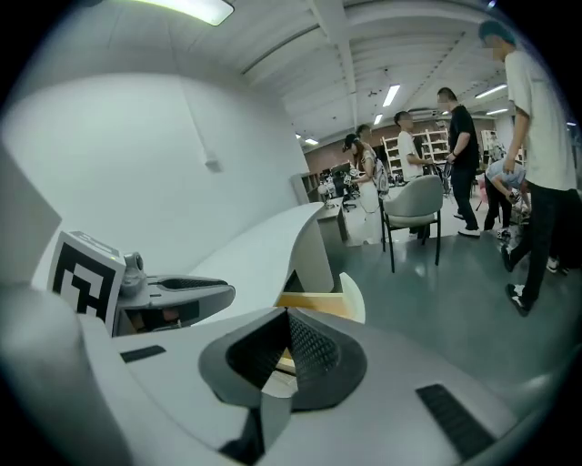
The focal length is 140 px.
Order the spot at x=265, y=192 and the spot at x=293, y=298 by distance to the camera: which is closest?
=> The spot at x=293, y=298
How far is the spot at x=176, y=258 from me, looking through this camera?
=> 23.3 inches
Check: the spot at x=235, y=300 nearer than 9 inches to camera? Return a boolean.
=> False
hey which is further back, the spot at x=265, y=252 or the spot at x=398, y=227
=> The spot at x=398, y=227
